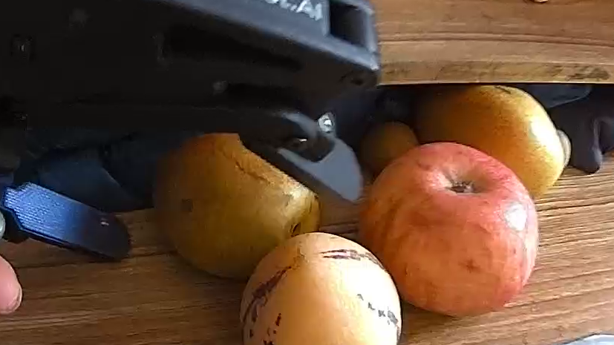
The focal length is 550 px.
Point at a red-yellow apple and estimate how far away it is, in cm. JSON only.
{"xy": [448, 219], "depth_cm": 17.9}
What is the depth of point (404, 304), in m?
0.214
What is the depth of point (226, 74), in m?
0.100
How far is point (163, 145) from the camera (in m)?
0.223
